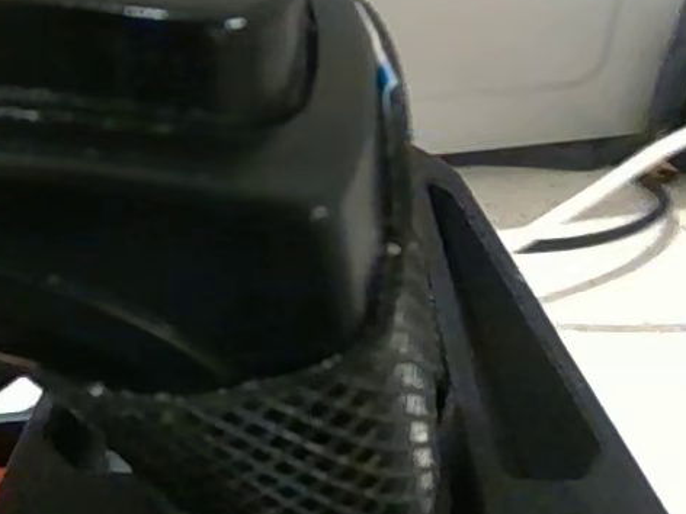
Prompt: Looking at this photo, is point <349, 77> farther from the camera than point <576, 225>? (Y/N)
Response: N

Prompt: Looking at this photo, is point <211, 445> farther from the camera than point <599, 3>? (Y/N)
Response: N

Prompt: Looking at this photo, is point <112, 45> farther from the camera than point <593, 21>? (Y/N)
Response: N

